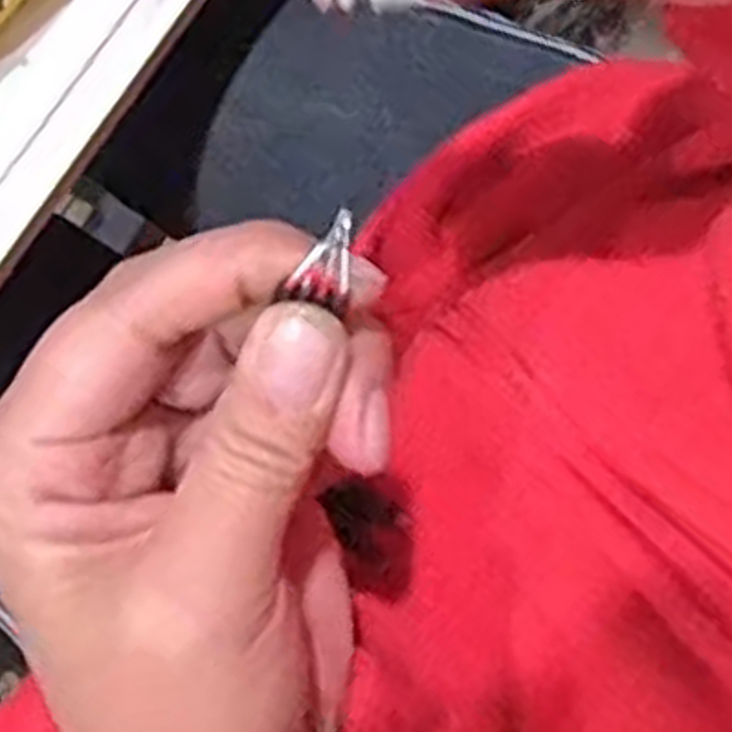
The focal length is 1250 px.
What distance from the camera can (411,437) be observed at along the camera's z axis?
0.350m

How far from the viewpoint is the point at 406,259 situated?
0.461 metres

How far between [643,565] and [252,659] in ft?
0.336

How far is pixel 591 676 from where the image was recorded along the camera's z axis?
0.273 meters

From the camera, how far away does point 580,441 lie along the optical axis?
1.072ft

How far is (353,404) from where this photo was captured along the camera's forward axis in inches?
8.78

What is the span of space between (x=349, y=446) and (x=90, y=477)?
0.046 m

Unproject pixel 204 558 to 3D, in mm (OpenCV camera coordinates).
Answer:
(-28, 32, 218)

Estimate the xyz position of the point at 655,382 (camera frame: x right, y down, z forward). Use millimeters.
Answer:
(73, 3, 319)

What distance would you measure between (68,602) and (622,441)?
0.496 ft

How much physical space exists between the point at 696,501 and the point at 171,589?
0.405ft

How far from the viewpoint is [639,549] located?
286mm

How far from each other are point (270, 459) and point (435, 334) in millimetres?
148

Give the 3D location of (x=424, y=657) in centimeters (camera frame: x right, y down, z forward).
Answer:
(1.4, 7.0, 31.2)

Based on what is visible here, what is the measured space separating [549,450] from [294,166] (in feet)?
0.691

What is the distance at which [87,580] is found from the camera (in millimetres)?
221

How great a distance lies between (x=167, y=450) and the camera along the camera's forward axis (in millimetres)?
238

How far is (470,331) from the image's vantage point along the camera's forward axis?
0.356m
